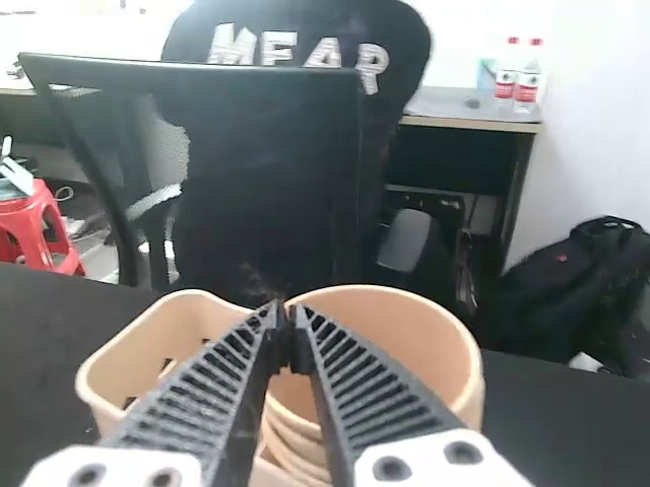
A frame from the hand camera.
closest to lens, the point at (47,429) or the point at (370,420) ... The point at (370,420).
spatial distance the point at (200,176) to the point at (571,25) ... 110.0 cm.
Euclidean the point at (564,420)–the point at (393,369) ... 30.8 cm.
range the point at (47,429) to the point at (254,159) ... 36.1 cm.
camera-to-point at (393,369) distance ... 10.3 cm.
